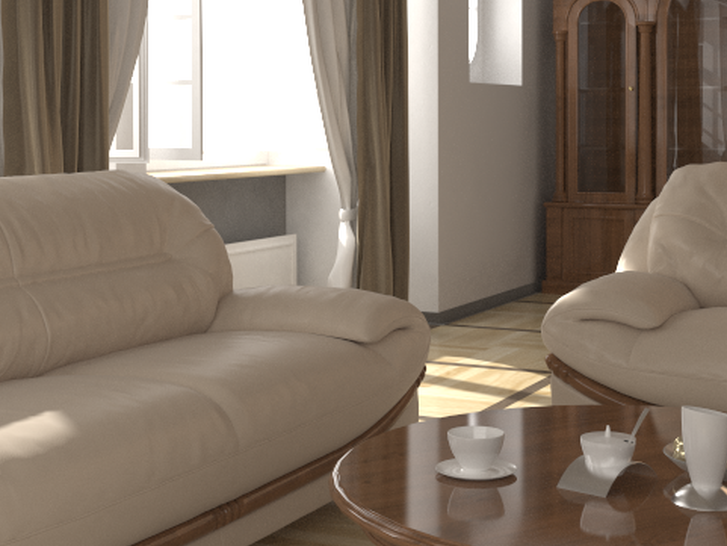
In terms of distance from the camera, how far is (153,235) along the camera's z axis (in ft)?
12.1

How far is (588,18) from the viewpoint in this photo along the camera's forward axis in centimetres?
783

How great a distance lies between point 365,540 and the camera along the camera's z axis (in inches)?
134

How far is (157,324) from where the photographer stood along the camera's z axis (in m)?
3.55

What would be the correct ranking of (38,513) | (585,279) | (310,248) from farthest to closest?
(585,279) → (310,248) → (38,513)

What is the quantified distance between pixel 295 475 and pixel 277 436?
189 millimetres

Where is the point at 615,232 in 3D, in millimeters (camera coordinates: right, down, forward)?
(1483, -241, 7866)

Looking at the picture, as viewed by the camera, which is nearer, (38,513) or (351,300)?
(38,513)

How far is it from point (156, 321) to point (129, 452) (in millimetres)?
949

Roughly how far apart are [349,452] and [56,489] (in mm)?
567

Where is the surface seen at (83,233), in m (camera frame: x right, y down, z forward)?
(-0.71, -0.10, 3.44)

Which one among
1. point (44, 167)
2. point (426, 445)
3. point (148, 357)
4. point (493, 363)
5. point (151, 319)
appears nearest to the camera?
point (426, 445)

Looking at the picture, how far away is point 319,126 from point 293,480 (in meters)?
4.08

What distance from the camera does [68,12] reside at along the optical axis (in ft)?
14.4

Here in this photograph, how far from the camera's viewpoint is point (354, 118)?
253 inches

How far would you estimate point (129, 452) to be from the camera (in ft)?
8.60

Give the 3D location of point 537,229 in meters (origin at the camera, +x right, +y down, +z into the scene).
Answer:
(1.06, -0.27, 8.16)

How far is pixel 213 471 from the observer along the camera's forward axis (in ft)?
9.36

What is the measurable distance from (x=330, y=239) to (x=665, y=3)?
7.90ft

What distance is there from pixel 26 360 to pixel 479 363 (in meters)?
2.96

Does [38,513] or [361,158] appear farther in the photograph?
[361,158]

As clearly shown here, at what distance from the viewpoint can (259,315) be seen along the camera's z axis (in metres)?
3.75

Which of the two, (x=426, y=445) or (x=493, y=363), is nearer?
(x=426, y=445)
